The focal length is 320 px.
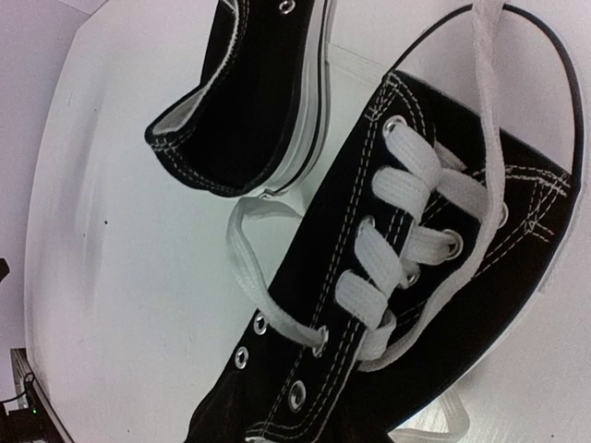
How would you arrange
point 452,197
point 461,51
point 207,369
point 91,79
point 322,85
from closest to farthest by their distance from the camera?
point 452,197
point 461,51
point 322,85
point 207,369
point 91,79

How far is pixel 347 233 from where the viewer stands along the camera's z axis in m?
0.094

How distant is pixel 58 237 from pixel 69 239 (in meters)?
0.051

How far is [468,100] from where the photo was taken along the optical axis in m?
0.112

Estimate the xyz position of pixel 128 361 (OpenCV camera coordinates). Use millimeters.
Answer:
(-135, 118, 228)

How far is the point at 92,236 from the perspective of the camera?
278mm

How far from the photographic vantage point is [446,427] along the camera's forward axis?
0.340 feet

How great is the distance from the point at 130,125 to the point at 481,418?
1.048ft

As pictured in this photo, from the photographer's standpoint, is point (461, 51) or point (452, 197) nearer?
point (452, 197)

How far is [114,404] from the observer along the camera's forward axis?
0.244 m

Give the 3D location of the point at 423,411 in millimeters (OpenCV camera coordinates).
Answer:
(57, 80, 111)

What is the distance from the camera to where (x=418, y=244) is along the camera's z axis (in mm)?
85

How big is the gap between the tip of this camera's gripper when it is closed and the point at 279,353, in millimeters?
11

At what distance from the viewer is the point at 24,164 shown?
0.470 m

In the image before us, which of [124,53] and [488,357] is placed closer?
[488,357]

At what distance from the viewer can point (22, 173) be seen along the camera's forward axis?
469mm

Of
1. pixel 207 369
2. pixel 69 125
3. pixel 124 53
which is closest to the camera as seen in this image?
pixel 207 369

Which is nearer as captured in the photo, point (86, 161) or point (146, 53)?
point (146, 53)

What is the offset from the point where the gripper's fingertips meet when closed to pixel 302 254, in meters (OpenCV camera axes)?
(0.002, -0.040, 0.013)

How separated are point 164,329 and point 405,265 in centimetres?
17.7

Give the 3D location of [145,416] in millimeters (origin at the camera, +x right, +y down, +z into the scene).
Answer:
(-120, 163, 214)

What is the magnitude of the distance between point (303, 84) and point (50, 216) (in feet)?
1.436

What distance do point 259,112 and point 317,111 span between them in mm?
31

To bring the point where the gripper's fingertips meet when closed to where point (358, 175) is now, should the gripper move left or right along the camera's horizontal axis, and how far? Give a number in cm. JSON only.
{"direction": "right", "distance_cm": 1.9}

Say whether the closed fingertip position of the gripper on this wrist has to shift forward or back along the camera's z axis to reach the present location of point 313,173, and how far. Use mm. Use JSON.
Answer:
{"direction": "forward", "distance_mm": 55}

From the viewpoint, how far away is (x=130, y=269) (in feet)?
0.759

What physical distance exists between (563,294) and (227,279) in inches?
6.40
